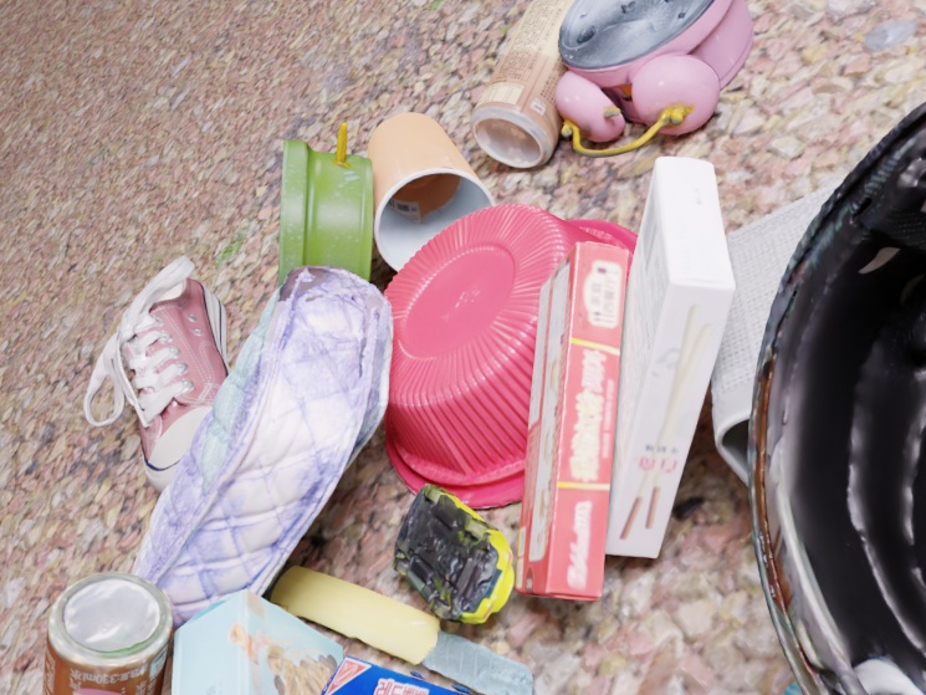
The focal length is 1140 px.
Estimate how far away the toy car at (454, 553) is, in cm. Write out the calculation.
Edge pixels: (402, 521), (506, 603)
Actual size ≈ 6.5 cm
Size in the image = √((506 − 402)² + (603 − 521)²) = 132 px
Depth = focal length × actual size / size in the image = 1140 × 6.5 / 132 = 56.1 cm
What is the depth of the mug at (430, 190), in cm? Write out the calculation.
Edge pixels: (374, 129), (444, 229)
Actual size ≈ 8.1 cm
Size in the image = √((444 − 374)² + (229 − 129)²) = 122 px
Depth = focal length × actual size / size in the image = 1140 × 8.1 / 122 = 75.7 cm
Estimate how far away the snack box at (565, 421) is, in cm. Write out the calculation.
Edge pixels: (588, 242), (556, 597)
Actual size ≈ 16.1 cm
Size in the image = √((588 − 556)² + (597 − 242)²) = 356 px
Depth = focal length × actual size / size in the image = 1140 × 16.1 / 356 = 51.6 cm
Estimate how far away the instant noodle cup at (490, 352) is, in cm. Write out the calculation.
Edge pixels: (538, 208), (411, 490)
Actual size ≈ 17.1 cm
Size in the image = √((538 − 411)² + (490 − 208)²) = 309 px
Depth = focal length × actual size / size in the image = 1140 × 17.1 / 309 = 63.1 cm
